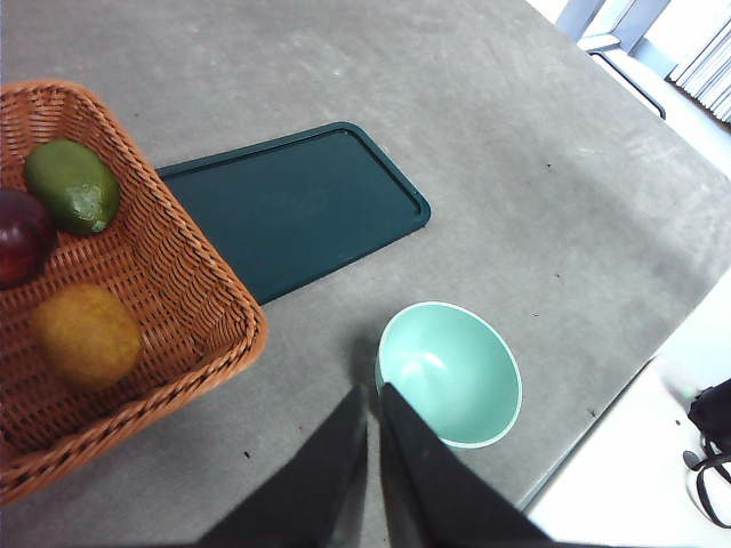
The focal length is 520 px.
Q1. Which way should the end effector shift to line up with the wicker basket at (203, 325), left or right?
A1. left

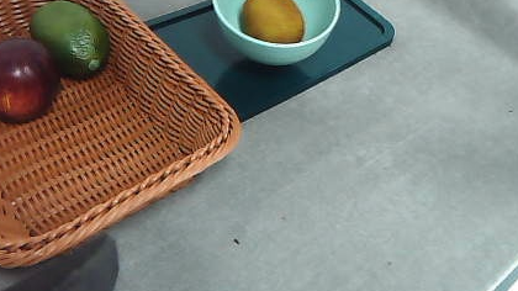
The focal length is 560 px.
Q2. Which way should the end effector shift to line up with the brown wicker basket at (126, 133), left or right?
A2. left

